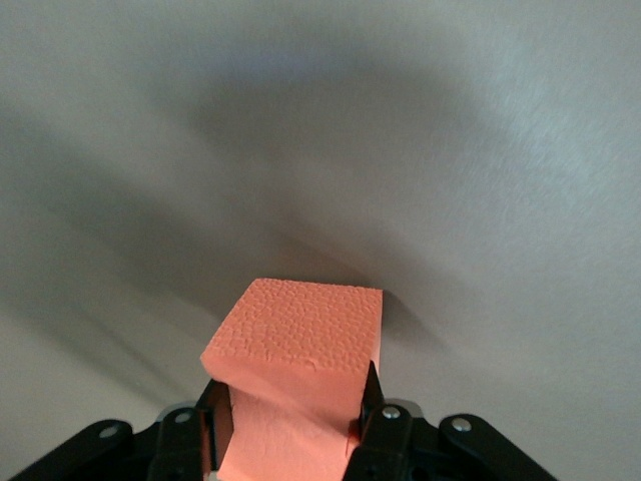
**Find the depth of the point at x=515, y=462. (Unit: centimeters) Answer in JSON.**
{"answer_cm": 9.3}

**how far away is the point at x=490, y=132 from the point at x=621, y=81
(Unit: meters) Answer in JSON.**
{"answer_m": 0.043}

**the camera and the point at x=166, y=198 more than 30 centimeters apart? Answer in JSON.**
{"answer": false}

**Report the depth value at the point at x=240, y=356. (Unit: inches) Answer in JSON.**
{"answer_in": 5.2}

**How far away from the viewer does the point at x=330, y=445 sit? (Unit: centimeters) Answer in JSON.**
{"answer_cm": 13.6}

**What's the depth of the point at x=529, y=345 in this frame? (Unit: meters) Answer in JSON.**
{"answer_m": 0.167}

